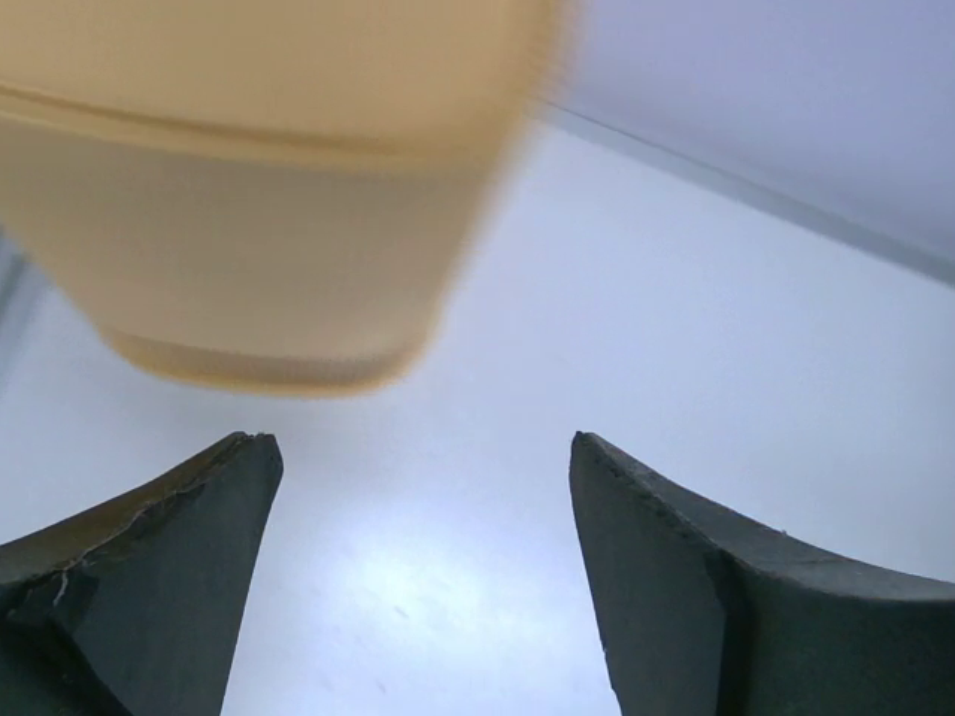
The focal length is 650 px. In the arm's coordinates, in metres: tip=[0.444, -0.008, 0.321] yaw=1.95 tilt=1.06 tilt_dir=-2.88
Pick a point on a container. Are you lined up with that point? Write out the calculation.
Container: at (232, 157)
Going straight down, the gripper lands at: (330, 488)
Gap right in the picture ≈ -0.049 m
Gap up in the picture ≈ 0.087 m
Picture right, in the arm's axes = (cos(yaw), sin(yaw)) = (cos(1.95), sin(1.95)) = (-0.370, 0.929)
Picture up, in the arm's axes = (-sin(yaw), cos(yaw)) = (-0.929, -0.370)
Move = gap right × picture right + gap up × picture up = -0.049 × (-0.370, 0.929) + 0.087 × (-0.929, -0.370) = (-0.063, -0.078) m
Target = tip + move = (0.444, -0.008) + (-0.063, -0.078) = (0.381, -0.086) m
Distance to move = √((-0.063)² + (-0.078)²) = 0.100 m
Lined up (within 0.02 m)? 0.100 ≥ 0.02, so no
